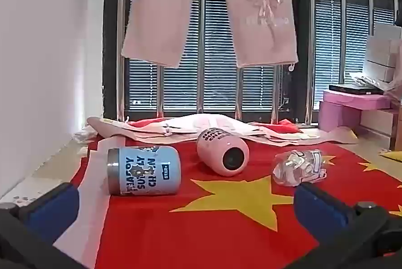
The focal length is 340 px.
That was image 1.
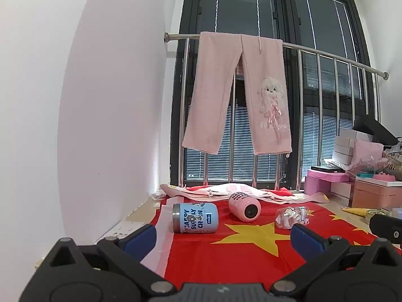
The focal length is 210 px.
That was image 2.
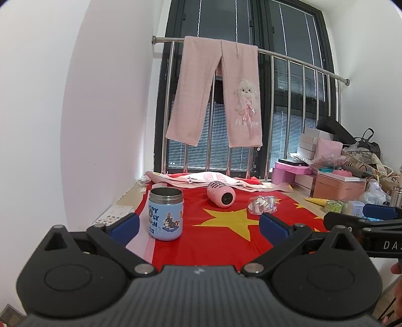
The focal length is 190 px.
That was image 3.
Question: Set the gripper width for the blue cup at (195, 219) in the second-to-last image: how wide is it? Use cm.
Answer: 7 centimetres.

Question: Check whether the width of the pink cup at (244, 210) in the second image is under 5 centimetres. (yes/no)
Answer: No.

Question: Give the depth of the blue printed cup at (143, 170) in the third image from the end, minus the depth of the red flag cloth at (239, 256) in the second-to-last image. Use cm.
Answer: 9 centimetres.

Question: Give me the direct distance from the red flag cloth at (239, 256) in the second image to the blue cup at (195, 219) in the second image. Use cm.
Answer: 15 centimetres.

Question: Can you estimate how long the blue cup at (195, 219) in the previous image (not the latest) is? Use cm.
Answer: 11 centimetres.

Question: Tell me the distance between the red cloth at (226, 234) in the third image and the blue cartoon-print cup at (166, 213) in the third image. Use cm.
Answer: 17 centimetres.

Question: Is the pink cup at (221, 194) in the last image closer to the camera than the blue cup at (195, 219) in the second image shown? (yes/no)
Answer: No.

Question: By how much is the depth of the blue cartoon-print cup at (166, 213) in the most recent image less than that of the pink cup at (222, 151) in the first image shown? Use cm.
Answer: 23 centimetres.

